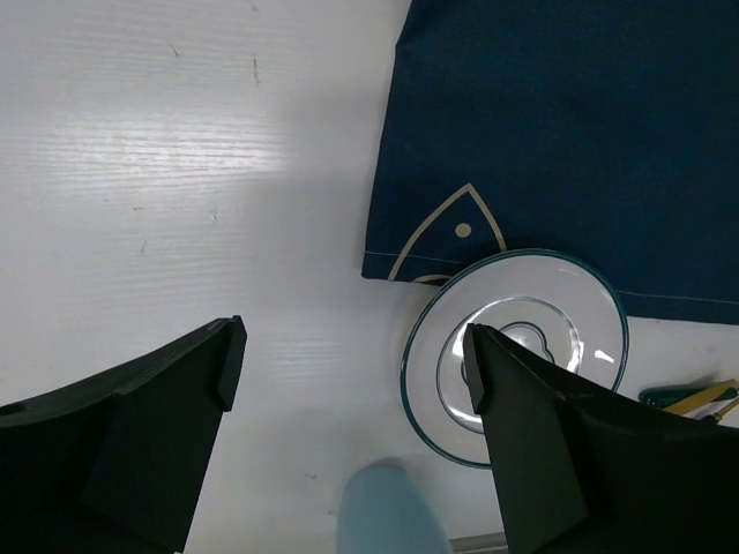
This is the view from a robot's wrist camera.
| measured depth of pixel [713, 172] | 33.4 centimeters. |
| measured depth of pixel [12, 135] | 26.1 centimeters. |
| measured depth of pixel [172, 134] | 27.4 centimeters. |
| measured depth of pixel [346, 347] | 33.0 centimeters. |
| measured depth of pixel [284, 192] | 29.3 centimeters. |
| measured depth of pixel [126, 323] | 30.2 centimeters. |
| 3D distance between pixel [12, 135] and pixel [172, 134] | 9.0 centimeters. |
